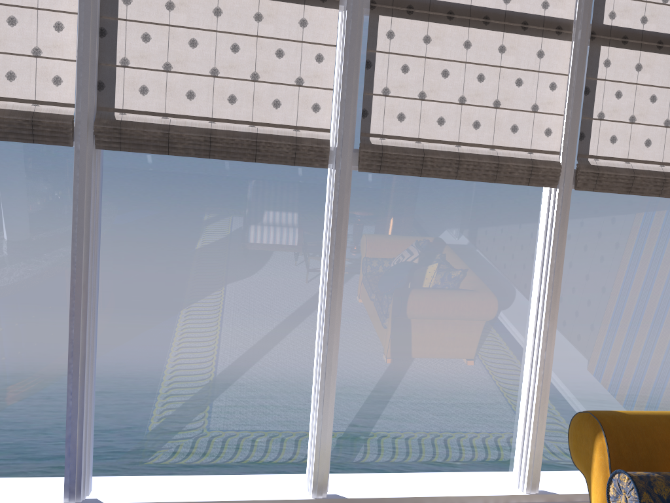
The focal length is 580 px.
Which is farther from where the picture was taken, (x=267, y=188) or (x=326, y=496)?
(x=267, y=188)

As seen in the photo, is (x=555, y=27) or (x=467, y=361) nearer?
(x=555, y=27)

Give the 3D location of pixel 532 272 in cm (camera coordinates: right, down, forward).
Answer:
(855, 67, 2677)

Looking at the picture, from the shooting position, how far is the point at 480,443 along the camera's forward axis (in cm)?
2592

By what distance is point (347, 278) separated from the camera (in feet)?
84.9

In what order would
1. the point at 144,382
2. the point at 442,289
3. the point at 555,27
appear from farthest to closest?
the point at 442,289 > the point at 144,382 > the point at 555,27

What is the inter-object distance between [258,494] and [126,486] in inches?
93.0

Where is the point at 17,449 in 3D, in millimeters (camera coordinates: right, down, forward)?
(-12246, 7128, 21575)

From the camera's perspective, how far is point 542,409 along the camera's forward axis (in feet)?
13.1

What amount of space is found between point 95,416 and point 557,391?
1957 centimetres

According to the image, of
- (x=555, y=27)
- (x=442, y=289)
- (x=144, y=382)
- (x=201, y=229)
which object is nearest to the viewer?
(x=555, y=27)

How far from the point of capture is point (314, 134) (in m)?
3.55

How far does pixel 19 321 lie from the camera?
21650mm

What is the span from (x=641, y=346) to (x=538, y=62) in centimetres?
2581

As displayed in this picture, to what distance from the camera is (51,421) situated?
71.8 feet

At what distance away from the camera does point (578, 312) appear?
87.0ft

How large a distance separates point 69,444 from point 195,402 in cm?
2125

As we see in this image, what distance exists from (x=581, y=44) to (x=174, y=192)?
23003 mm

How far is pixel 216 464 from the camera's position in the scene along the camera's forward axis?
944 inches

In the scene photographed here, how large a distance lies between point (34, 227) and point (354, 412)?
1502 centimetres

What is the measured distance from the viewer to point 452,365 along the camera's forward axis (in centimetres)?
2609

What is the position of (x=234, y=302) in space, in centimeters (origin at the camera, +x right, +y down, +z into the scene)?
(-476, 191, 2447)

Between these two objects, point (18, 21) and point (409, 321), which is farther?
point (409, 321)
